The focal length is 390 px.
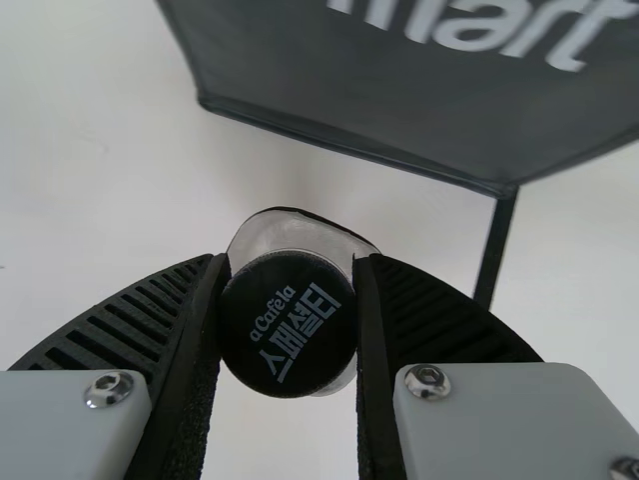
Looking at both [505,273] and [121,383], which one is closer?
[121,383]

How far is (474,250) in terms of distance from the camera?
0.354 meters

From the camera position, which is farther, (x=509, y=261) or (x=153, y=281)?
(x=509, y=261)

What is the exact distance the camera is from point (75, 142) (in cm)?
34.0

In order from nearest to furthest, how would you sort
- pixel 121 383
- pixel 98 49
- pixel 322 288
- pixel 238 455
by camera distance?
pixel 121 383 → pixel 322 288 → pixel 238 455 → pixel 98 49

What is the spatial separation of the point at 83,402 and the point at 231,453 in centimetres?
29.9

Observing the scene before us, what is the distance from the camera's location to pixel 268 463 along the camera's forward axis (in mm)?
318

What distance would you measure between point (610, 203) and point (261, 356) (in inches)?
15.80

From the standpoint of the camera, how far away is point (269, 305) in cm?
10.2

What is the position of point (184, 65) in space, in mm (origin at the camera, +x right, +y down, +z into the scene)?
(-124, -159, 355)

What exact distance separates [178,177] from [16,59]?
0.180 meters

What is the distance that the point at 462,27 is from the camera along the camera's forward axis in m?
0.158

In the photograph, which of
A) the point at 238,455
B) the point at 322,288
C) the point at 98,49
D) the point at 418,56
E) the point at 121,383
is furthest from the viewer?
the point at 98,49

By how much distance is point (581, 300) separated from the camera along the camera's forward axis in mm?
356

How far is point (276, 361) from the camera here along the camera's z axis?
103 mm

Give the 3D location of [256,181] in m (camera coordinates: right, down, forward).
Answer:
(-0.057, -0.051, 0.347)

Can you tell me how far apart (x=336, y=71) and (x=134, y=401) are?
0.211 metres

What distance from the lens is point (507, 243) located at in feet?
1.171

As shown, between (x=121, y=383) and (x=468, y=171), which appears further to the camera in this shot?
(x=468, y=171)

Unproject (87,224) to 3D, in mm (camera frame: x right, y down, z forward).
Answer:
(-199, -13, 332)

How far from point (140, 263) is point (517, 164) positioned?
1.031ft

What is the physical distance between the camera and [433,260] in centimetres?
35.0

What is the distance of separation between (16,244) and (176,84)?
0.193m
